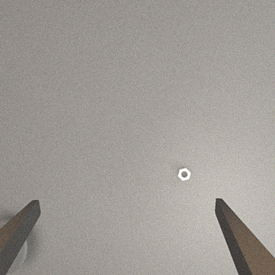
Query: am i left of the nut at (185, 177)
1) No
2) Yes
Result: 2)
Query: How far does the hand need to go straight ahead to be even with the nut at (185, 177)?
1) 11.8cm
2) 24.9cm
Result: 2)
